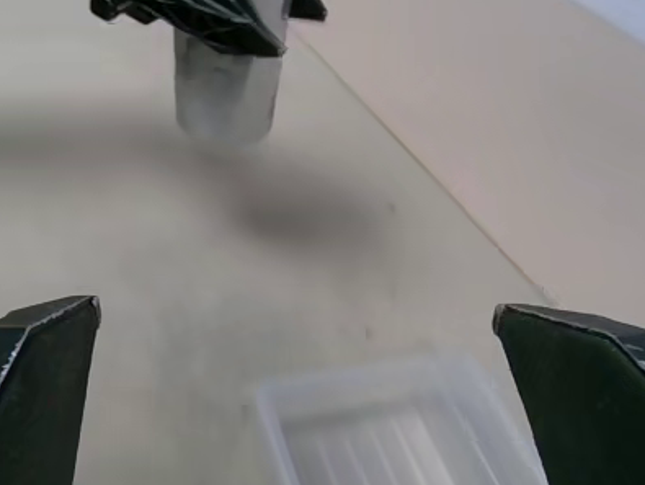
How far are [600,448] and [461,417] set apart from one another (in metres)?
0.241

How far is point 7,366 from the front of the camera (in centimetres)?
6.5

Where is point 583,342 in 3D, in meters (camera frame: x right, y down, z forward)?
(0.032, 0.012, 0.084)

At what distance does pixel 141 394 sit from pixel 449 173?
0.278 metres

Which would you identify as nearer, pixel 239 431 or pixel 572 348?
pixel 572 348

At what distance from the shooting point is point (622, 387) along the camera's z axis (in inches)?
3.01

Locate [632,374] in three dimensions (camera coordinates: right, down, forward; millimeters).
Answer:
(34, 15, 75)

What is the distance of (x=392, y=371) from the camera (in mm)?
324

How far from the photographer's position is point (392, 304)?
1.179ft

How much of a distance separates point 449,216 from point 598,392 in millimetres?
355

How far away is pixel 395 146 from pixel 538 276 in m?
0.141

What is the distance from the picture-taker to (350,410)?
30.1cm

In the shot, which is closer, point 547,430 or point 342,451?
point 547,430

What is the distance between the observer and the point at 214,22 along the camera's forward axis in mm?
273

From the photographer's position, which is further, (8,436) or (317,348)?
(317,348)

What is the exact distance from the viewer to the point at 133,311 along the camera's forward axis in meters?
0.313

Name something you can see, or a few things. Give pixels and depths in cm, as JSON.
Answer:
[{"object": "jar", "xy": [226, 100], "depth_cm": 31.7}]

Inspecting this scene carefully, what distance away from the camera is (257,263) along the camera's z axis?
14.11 inches
